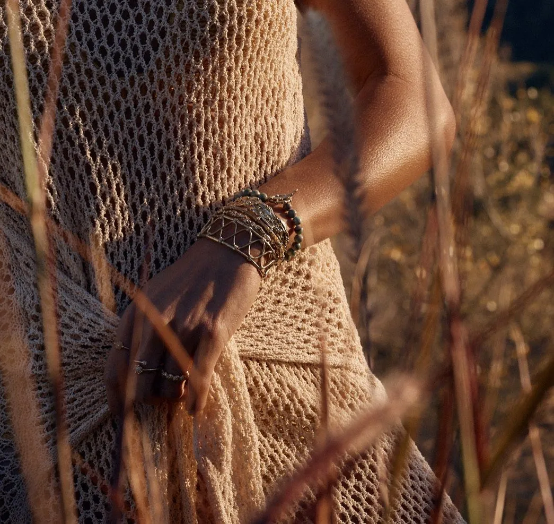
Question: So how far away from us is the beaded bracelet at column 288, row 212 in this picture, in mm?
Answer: around 858 millimeters

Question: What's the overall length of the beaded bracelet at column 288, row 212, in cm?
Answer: around 6.2 centimeters

